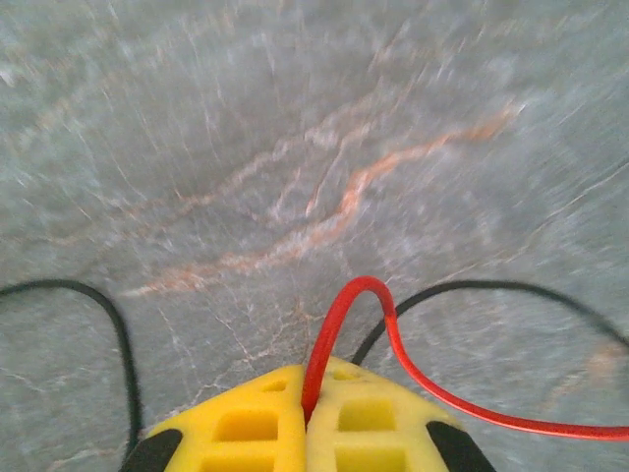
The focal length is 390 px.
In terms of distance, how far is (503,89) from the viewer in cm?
16.3

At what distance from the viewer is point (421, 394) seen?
0.472 ft

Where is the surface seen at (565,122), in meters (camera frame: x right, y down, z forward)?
(0.107, -0.048, 0.160)

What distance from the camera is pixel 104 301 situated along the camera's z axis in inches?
5.88

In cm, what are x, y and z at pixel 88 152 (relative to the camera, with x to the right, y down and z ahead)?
(-9.4, -3.6, 16.4)

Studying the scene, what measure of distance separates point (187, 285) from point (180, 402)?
0.044m

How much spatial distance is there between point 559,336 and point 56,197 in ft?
0.687

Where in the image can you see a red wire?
[325,339]

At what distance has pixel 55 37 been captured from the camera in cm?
17.4

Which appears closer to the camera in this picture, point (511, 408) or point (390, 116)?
point (511, 408)

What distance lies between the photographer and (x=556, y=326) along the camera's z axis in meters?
0.146

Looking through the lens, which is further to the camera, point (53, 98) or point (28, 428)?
point (53, 98)

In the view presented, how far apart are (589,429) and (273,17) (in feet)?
0.685

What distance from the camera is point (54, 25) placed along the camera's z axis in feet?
0.575

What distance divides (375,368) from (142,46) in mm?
170

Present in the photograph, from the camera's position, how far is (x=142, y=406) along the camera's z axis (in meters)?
0.146

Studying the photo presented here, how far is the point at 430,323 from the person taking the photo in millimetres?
148
